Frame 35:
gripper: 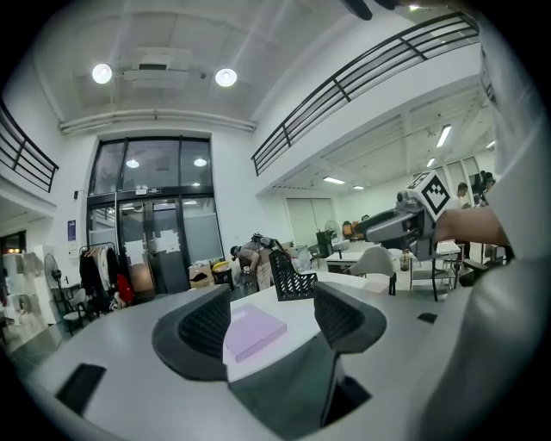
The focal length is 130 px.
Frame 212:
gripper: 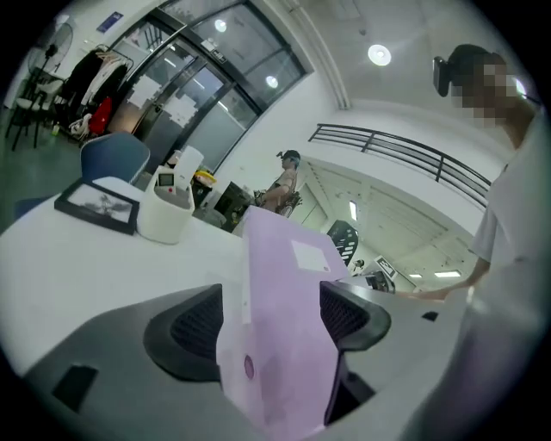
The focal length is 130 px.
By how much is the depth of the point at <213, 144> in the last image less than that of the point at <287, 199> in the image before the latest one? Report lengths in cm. 232cm
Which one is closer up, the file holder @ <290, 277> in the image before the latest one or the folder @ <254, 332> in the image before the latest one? the folder
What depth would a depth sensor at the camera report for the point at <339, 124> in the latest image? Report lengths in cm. about 289cm
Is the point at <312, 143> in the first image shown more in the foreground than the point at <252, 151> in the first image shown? yes
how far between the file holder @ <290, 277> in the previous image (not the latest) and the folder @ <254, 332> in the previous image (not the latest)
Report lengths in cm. about 36cm
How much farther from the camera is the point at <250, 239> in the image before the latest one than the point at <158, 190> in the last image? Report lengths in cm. 340cm
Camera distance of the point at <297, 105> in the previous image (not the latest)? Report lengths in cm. about 244cm
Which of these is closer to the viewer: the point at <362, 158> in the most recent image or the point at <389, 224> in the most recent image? the point at <362, 158> in the most recent image
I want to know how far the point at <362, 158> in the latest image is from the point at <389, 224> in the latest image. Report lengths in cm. about 221cm
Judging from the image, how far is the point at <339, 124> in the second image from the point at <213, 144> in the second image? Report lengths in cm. about 336cm
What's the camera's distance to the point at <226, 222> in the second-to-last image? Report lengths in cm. about 333cm
